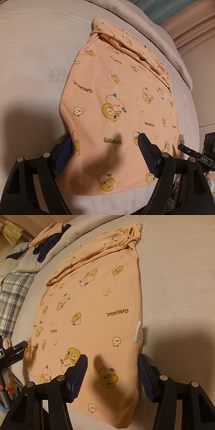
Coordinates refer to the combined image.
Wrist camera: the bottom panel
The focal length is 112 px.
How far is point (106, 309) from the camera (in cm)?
15.4
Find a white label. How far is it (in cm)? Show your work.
Position in the image: (138, 333)
Edge pixels: (138, 343), (140, 320)
Span in the image = sqrt((140 - 138)^2 + (343 - 320)^2) = 23 px
True span: about 2.4 cm
Depth = focal length * true span / span in the image = 112 * 2.4 / 23 = 11.7 cm
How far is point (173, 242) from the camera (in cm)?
13.6
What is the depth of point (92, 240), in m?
0.30
